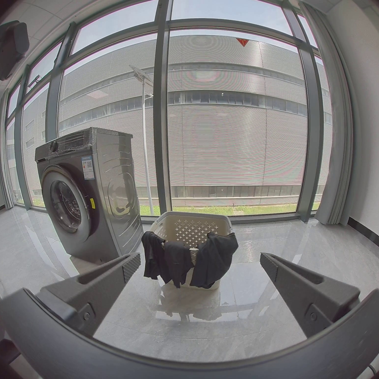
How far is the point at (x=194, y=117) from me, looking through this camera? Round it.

40 inches

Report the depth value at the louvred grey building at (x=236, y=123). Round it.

39 inches

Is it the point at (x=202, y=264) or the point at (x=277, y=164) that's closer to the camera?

The point at (x=202, y=264)

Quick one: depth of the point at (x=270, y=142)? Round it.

40 inches

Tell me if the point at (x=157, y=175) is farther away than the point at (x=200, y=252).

Yes

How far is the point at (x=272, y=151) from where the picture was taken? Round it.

41 inches

